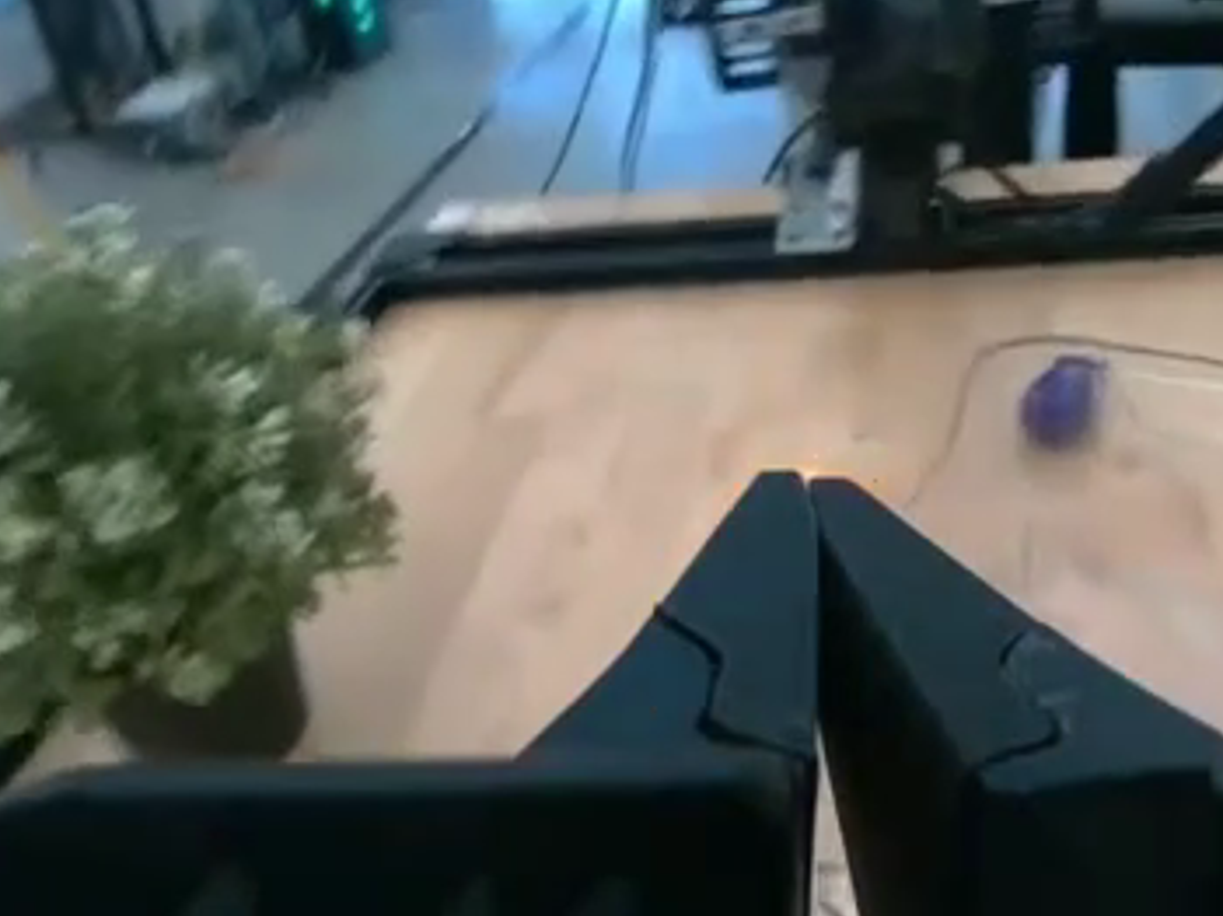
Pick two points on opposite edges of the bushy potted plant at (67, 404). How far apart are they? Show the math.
Actual size ≈ 15.2 cm
Edges: (59, 716), (72, 226)
Size in pixels = sqrt((72 - 59)^2 + (716 - 226)^2) = 490 px
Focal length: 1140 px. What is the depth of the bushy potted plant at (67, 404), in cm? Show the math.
Distance = focal length * actual size / size in pixels = 1140 * 15.2 / 490 = 35.4 cm
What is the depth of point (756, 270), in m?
0.774
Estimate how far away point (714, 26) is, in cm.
53.7
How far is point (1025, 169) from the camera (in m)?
0.860
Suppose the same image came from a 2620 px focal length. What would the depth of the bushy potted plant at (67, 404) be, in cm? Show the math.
Distance = focal length * actual size / size in pixels = 2620 * 15.2 / 490 = 81.3 cm
